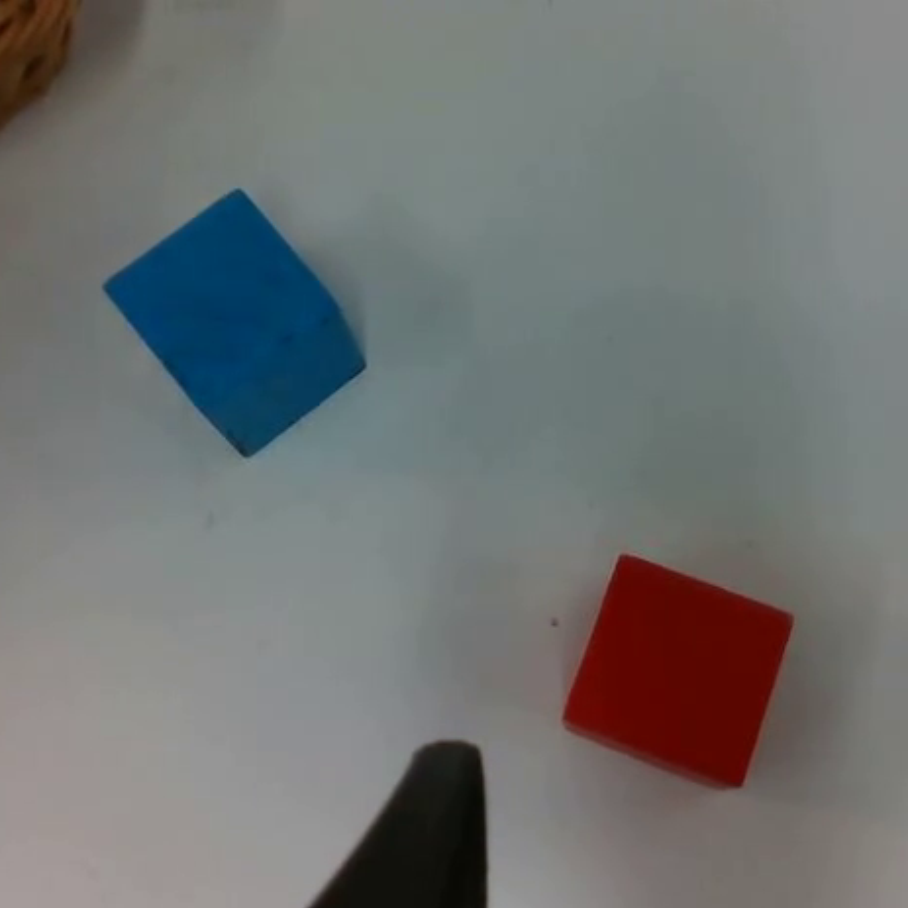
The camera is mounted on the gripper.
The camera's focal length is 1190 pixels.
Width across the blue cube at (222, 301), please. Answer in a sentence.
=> For the blue cube at (222, 301), the width is 0.065 meters.
